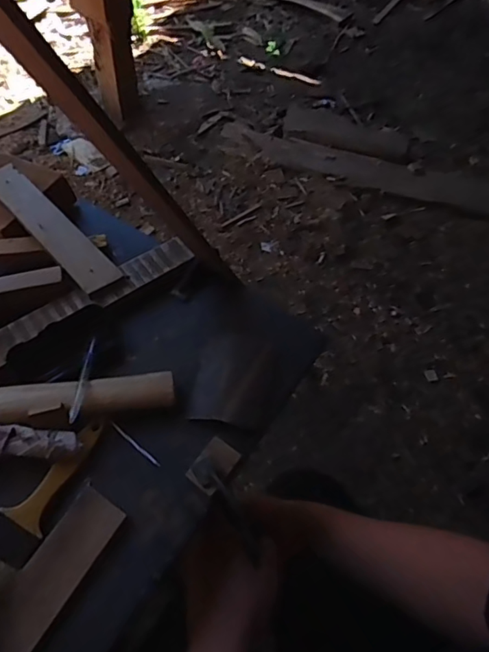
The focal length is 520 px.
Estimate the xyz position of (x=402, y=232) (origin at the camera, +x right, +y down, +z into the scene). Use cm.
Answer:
(54.0, -32.3, 175.6)

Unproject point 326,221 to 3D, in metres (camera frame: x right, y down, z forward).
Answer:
(0.278, -0.354, 1.731)

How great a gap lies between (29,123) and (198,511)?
204.5 cm

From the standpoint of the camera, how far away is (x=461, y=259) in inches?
65.53

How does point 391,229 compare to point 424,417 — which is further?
point 391,229

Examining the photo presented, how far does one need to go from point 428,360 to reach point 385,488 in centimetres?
38.8

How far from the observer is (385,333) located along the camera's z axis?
1493 millimetres

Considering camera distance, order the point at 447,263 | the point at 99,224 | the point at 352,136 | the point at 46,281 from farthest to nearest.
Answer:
1. the point at 352,136
2. the point at 447,263
3. the point at 99,224
4. the point at 46,281

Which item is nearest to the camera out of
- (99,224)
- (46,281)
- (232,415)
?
(232,415)

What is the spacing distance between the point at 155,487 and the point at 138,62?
2.389 metres

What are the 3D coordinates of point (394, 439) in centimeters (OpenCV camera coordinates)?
(37.0, 27.6, 129.3)

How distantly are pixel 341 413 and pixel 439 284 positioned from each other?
582 mm

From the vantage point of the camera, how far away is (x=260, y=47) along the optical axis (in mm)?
2425

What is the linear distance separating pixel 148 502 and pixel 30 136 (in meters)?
1.912

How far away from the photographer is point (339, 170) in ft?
6.372

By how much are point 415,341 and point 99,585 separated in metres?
1.225

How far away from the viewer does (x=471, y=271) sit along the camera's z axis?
5.391 ft

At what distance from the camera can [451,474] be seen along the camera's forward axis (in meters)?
1.250

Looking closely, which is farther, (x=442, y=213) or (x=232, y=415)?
(x=442, y=213)

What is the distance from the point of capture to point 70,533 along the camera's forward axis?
455 mm

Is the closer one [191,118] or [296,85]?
[191,118]

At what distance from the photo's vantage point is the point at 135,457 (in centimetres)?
49.7

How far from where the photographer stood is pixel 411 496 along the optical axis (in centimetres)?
123.5
